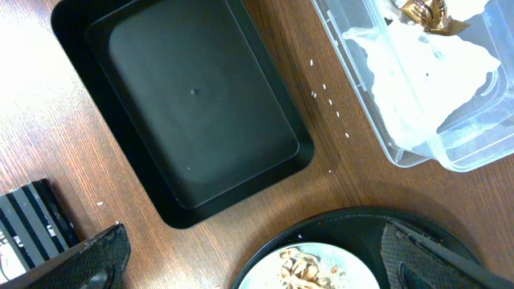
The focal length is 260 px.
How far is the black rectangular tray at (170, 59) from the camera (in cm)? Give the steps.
True size ≈ 19.6 cm
Edges: (107, 123), (263, 43)
Size in the image = √((263 − 107)² + (123 − 43)²) = 175 px
Distance = focal length × true size / size in the image = 260 × 19.6 / 175 = 29.1 cm
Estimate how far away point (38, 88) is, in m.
0.308
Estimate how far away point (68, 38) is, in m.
0.283
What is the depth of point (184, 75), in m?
0.310
